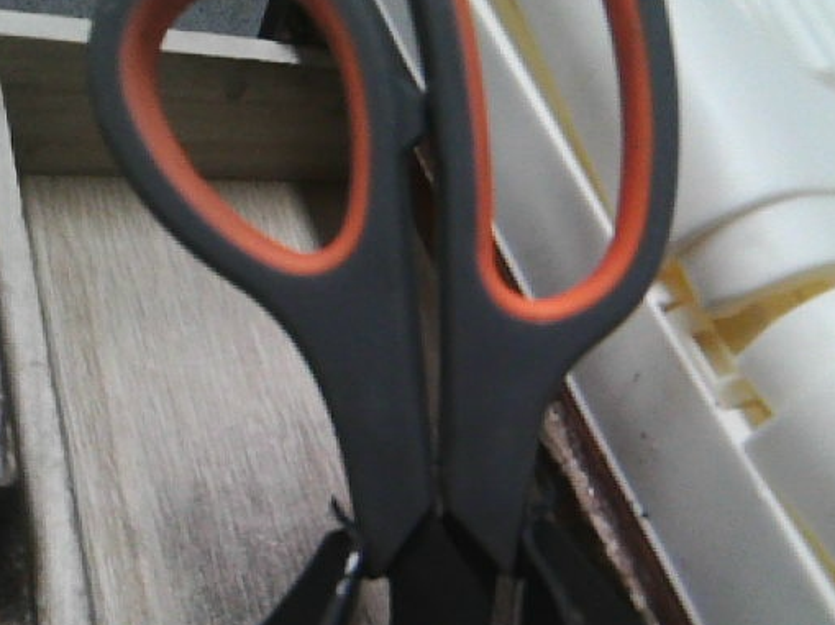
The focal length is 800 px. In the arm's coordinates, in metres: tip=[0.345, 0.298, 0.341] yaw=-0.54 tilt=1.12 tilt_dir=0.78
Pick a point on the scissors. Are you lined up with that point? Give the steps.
Scissors: pixel (447, 524)
Spot straight below the gripper: (440, 586)
Error right in the picture ~ -0.008 m
Error up in the picture ~ -0.002 m
Picture right, in the arm's axes = (cos(yaw), sin(yaw)) = (cos(-0.54), sin(-0.54)) = (0.858, -0.514)
Picture up, in the arm's axes = (-sin(yaw), cos(yaw)) = (0.514, 0.858)
Move = error right * picture right + error up * picture up = -0.008 * (0.858, -0.514) + (-0.002) * (0.514, 0.858) = (-0.008, 0.002) m
Target = tip + move = (0.345, 0.298) + (-0.008, 0.002) = (0.337, 0.300) m
Distance to move = sqrt((-0.008)**2 + 0.002**2) = 0.008 m
Lined up (within 0.02 m)? 0.008 < 0.02, so yes
